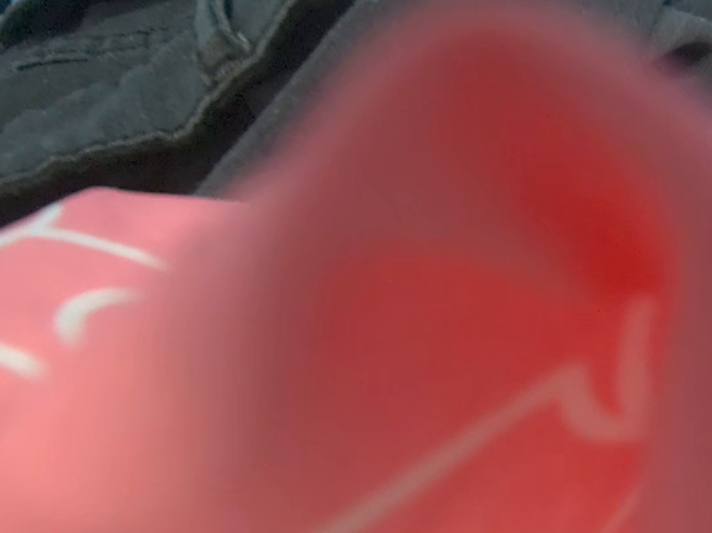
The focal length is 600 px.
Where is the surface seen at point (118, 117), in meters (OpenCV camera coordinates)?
(-0.048, -0.030, 0.166)

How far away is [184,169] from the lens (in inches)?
6.36

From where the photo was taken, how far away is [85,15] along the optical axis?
25.1 centimetres

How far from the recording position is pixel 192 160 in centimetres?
16.1

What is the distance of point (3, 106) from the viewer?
21.5 centimetres

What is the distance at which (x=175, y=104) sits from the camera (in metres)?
0.16

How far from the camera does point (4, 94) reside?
0.22 meters

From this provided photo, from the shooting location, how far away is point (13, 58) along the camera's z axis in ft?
0.78

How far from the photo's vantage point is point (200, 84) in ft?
0.53

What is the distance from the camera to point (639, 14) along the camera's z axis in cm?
15.8
